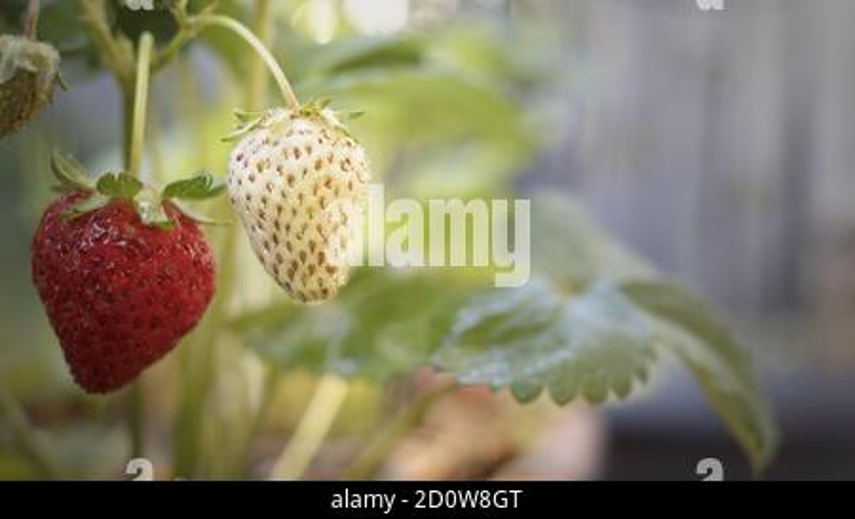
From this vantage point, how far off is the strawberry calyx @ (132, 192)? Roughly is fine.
279 mm
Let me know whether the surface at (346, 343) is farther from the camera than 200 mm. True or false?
true
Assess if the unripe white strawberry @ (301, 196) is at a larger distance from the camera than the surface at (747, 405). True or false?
false
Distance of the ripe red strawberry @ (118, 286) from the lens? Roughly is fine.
280 mm
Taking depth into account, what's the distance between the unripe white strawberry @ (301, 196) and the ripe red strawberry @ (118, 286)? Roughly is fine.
33 mm
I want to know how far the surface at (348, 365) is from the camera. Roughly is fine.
355 mm
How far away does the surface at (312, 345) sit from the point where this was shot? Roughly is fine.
364 mm
